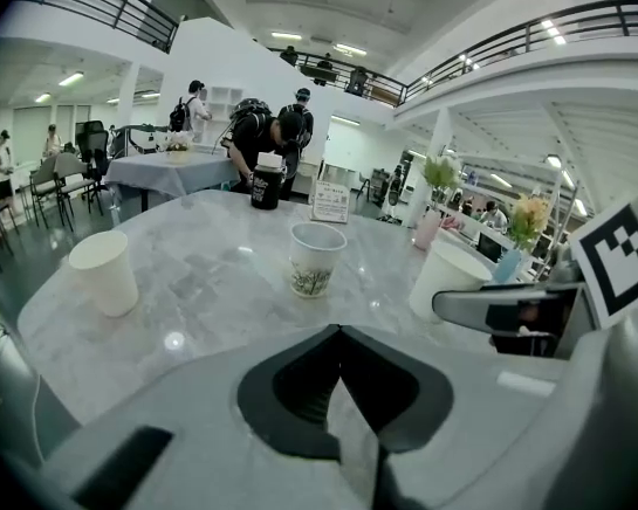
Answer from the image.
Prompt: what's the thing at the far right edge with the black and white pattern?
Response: It's a square fiducial marker, like an AprilTag or ArUco tag.

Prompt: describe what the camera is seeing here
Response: A gripper faces a marble-look table with several cups and flower vases on it, in a large white two-level room where a person leans over the far side and others stand or sit further back.

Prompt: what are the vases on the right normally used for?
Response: They're for holding and displaying flowers.

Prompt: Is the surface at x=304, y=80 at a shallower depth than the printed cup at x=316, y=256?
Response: No.

